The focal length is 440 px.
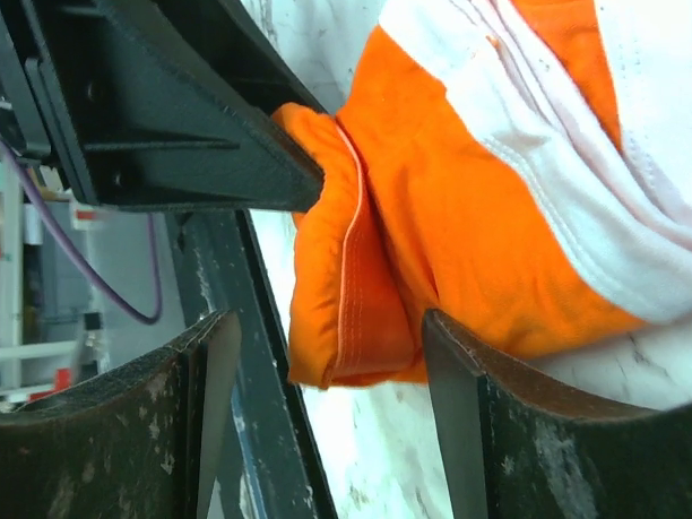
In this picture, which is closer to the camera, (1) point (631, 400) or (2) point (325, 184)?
(1) point (631, 400)

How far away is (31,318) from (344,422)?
89.79 inches

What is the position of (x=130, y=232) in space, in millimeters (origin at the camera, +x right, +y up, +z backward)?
(-262, 33, -538)

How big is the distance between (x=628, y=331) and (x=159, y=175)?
15.1cm

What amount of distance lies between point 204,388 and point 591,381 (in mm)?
100

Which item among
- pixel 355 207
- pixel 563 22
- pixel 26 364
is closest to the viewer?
pixel 563 22

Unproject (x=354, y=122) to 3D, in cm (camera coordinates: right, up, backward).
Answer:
(0.3, 4.5, -14.4)

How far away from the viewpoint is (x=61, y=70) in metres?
0.13

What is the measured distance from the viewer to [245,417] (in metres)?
0.28

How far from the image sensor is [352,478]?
0.20 meters

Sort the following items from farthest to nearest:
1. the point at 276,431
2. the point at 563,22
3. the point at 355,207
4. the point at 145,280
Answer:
the point at 145,280, the point at 276,431, the point at 355,207, the point at 563,22

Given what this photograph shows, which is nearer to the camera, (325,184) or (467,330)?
(467,330)

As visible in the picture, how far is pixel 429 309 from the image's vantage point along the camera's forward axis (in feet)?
0.47

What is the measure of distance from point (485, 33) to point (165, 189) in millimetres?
115

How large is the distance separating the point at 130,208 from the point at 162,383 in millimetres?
91

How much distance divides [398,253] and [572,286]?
0.06m

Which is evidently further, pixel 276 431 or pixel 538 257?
pixel 276 431

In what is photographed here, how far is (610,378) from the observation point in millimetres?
110

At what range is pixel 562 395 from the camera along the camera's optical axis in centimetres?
7.5

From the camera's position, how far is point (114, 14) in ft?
0.39

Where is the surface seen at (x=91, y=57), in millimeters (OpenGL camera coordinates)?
(-78, 62, -134)

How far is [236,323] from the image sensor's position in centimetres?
14.4

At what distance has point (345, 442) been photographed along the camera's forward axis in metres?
0.20
